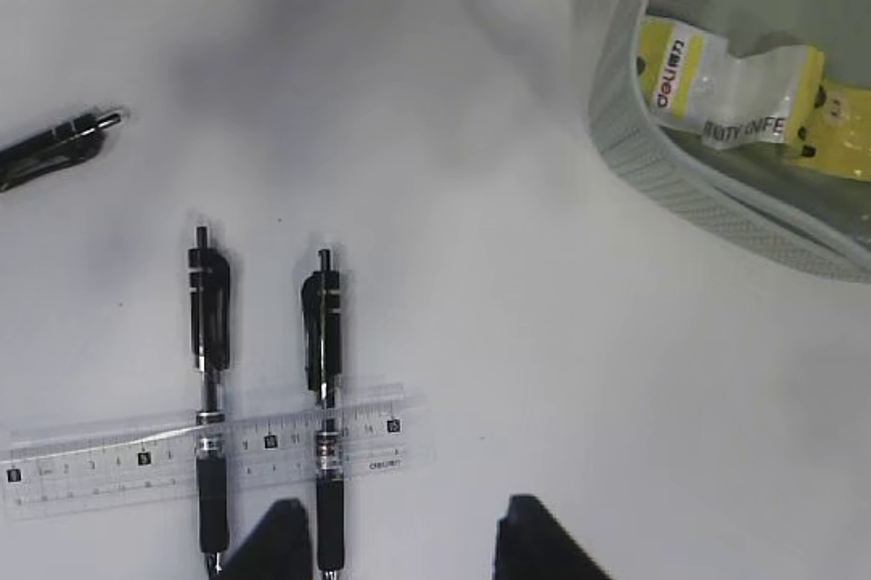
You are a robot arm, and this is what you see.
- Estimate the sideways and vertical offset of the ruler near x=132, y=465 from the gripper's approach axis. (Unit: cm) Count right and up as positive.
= [-10.5, -10.0]
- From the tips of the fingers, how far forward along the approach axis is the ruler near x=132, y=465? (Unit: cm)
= 17.6
